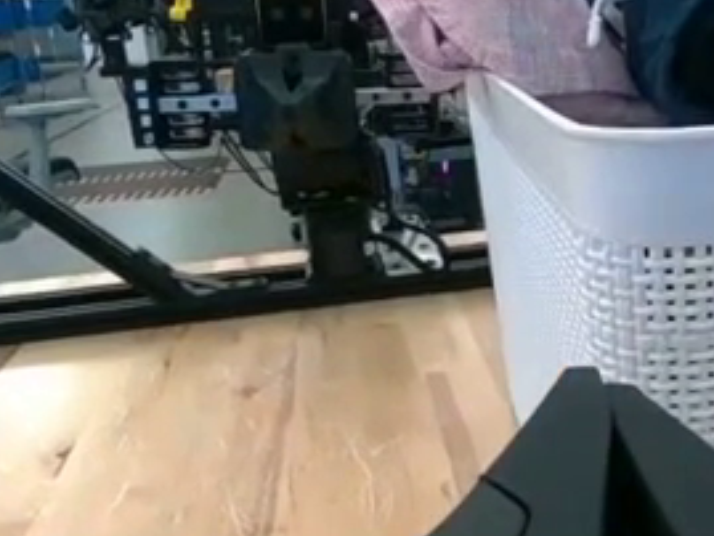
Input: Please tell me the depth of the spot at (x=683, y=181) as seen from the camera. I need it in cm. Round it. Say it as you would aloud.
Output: Seventeen centimetres
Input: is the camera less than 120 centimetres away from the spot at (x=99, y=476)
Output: Yes
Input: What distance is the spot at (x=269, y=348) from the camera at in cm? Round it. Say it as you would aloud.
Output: Sixty-six centimetres
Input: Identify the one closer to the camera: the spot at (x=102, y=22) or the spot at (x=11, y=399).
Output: The spot at (x=11, y=399)
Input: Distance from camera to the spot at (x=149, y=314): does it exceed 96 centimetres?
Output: No
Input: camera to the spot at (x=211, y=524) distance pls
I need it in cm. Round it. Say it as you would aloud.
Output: Forty-five centimetres
